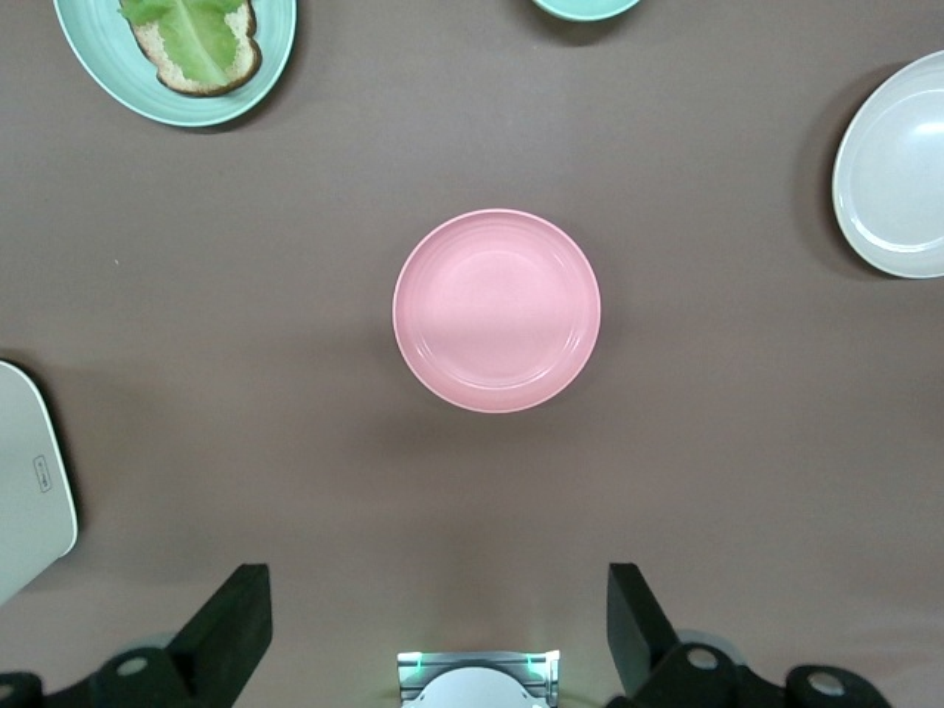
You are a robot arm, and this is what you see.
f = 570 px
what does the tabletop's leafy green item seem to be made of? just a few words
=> a lettuce leaf
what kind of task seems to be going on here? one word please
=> cooking
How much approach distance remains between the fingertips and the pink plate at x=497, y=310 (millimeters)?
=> 410 millimetres
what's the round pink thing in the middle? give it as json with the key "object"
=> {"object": "plate"}
